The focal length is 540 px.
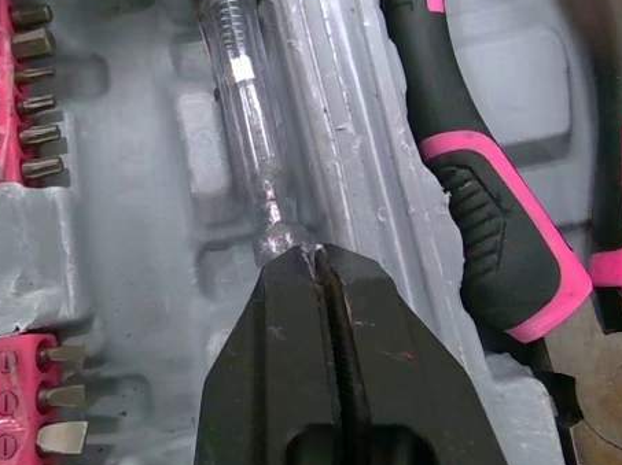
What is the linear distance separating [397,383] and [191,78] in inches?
3.39

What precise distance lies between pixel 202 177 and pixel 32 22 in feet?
0.184

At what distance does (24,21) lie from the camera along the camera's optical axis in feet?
0.387

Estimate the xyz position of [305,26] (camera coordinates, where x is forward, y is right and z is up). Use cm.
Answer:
(11.3, -0.1, 4.4)

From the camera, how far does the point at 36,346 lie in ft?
0.328

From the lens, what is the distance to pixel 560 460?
0.332 feet

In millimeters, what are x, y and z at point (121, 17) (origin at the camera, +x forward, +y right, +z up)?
(123, -45, 51)

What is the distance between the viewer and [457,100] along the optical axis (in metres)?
0.112

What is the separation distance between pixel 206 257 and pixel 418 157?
0.048 meters

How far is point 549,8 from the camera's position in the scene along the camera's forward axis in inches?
4.94

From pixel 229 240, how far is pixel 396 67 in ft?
0.168

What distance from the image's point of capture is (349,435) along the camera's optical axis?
62 millimetres

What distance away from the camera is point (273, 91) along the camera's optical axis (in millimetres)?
116

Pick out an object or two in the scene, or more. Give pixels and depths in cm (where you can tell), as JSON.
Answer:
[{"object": "pink-and-black pliers", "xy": [473, 163], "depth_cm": 10.9}, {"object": "clear tester screwdriver", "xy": [239, 110]}]

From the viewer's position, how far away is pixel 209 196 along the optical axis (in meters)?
0.114
